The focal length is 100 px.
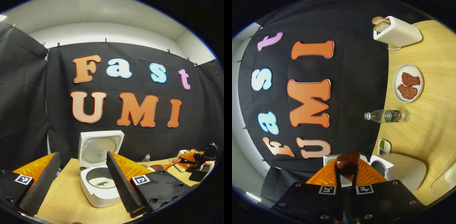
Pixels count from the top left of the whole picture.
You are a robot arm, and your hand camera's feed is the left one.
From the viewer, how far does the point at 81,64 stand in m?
0.85

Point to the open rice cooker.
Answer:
(100, 190)

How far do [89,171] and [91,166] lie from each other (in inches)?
1.51

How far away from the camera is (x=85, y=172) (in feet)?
1.43

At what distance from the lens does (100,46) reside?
85.0 centimetres

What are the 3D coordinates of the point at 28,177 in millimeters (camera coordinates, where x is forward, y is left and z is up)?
(46, 68, -70)

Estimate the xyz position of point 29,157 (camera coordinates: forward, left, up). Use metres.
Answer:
(0.546, 0.660, -0.460)

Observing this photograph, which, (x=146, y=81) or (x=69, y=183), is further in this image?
(x=146, y=81)

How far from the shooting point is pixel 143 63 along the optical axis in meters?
0.86

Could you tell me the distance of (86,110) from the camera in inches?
33.99

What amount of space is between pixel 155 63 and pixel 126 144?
949 millimetres

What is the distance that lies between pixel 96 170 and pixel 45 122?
0.76m

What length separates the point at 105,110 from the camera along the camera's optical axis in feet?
2.82

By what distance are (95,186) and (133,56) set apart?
1177mm

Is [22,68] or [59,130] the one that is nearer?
[22,68]

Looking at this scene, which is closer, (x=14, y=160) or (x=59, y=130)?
(x=14, y=160)

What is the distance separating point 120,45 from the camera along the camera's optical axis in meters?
0.85

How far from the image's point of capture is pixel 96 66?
0.85 m
